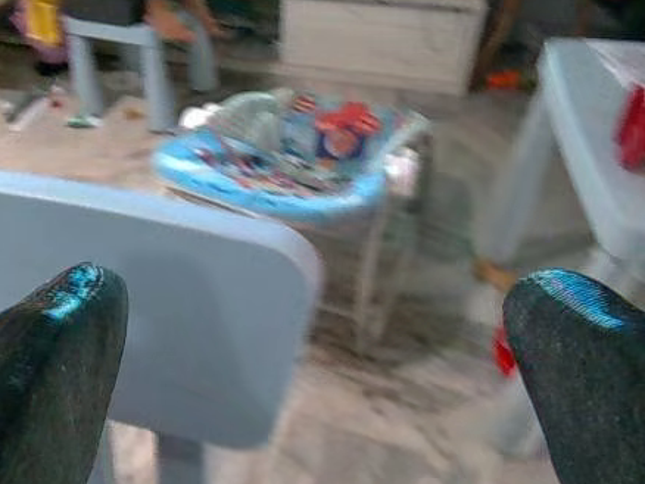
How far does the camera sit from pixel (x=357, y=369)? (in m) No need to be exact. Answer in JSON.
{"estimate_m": 1.06}
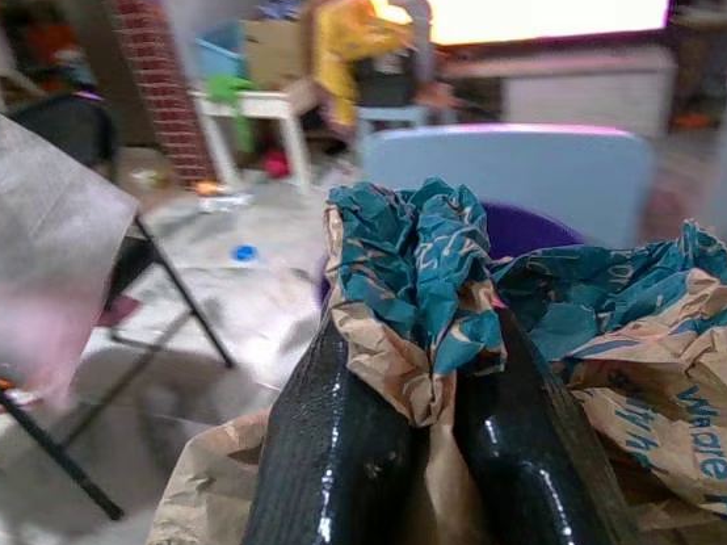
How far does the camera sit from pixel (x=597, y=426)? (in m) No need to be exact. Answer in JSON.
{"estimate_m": 0.08}
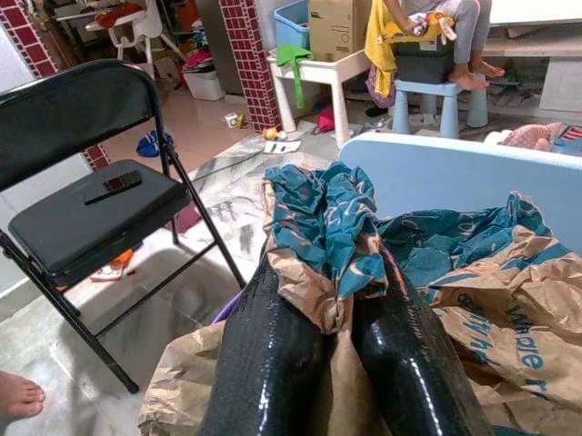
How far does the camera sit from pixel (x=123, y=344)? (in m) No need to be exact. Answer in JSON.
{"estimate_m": 1.07}
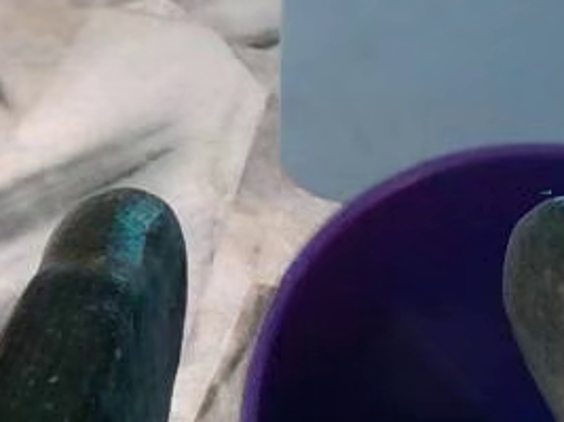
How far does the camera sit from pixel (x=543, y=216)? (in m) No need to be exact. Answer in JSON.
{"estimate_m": 0.10}
